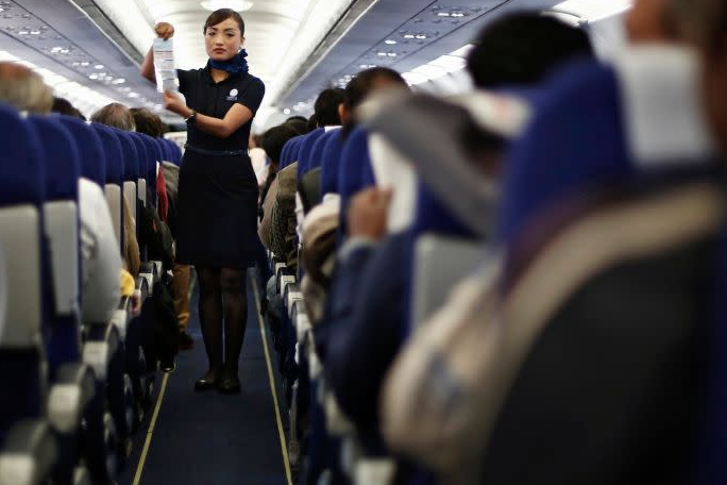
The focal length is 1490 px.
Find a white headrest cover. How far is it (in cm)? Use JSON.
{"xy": [662, 106], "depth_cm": 249.6}
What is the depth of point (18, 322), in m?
3.688
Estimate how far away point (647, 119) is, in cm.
249.8
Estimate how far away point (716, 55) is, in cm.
250.4
